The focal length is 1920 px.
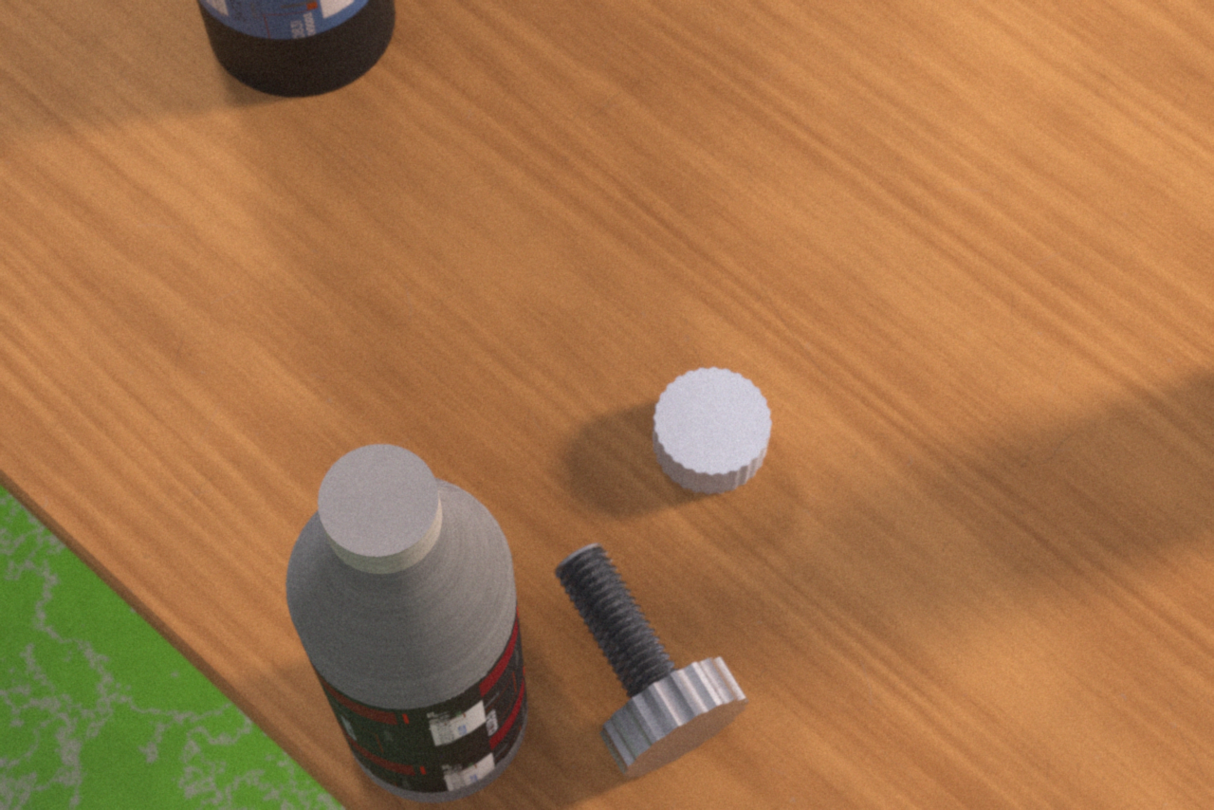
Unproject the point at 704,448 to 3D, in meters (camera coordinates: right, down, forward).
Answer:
(0.034, 0.015, 0.679)

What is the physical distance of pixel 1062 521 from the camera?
68.9 cm

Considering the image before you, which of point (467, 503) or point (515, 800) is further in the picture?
point (515, 800)

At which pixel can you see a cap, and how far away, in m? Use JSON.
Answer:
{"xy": [711, 430], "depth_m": 0.682}

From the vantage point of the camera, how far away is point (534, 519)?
0.688 meters

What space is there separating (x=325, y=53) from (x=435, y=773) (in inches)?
11.32

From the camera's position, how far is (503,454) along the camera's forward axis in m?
0.698

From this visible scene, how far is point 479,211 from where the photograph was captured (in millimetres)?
740

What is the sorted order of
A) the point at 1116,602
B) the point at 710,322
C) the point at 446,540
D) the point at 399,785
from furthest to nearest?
the point at 710,322
the point at 1116,602
the point at 399,785
the point at 446,540

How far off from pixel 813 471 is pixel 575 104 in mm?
179

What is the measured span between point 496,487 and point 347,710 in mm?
150

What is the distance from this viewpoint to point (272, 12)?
708mm

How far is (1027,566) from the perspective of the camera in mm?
682

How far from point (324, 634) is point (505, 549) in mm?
55

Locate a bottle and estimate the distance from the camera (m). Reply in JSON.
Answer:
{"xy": [412, 625], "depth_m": 0.504}

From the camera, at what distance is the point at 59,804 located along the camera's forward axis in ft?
4.558

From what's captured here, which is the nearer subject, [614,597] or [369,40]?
[614,597]

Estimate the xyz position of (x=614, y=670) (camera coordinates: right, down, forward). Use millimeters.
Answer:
(2, 88, 641)

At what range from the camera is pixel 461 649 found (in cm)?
51.8
